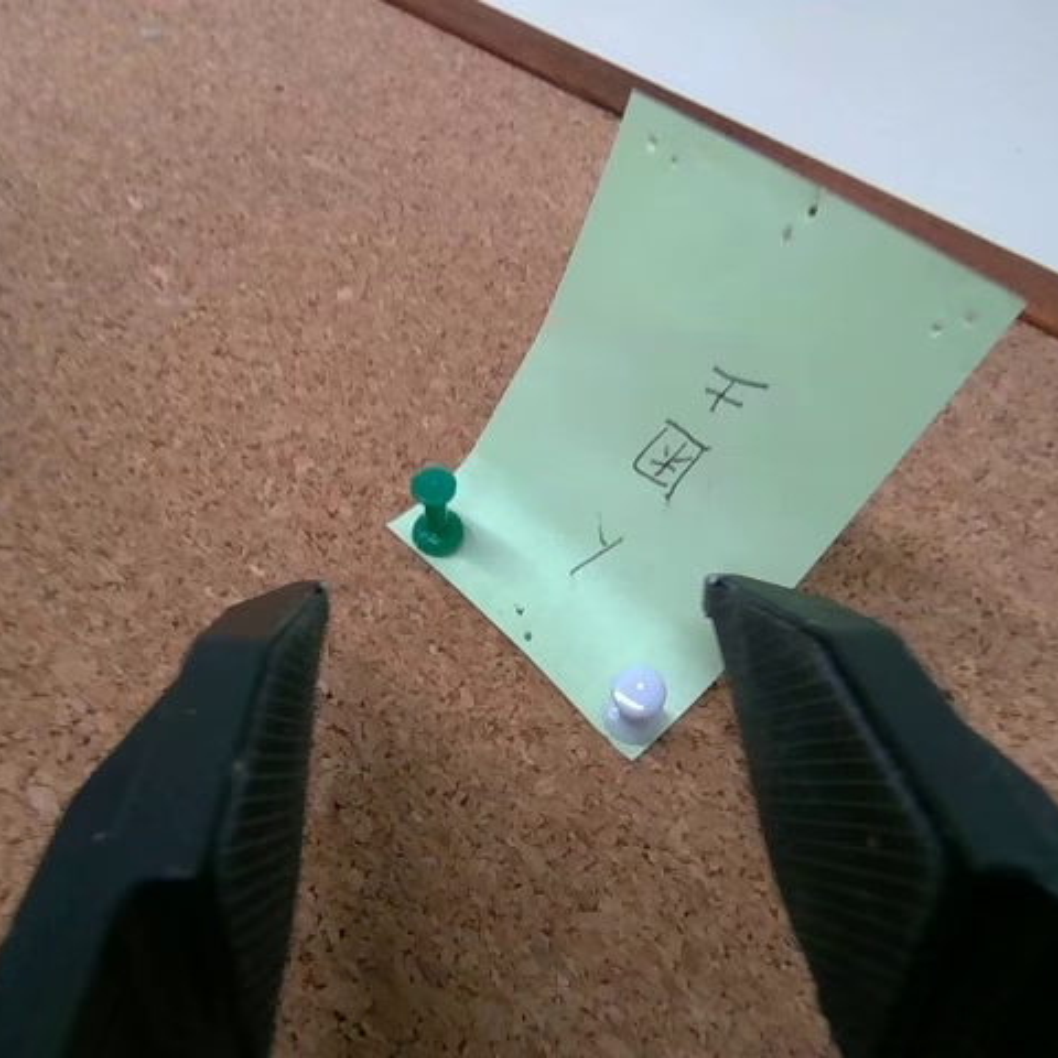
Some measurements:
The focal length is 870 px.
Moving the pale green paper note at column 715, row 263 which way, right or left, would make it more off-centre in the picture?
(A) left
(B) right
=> B
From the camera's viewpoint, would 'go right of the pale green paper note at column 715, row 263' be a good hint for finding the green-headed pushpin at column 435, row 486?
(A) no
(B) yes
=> A
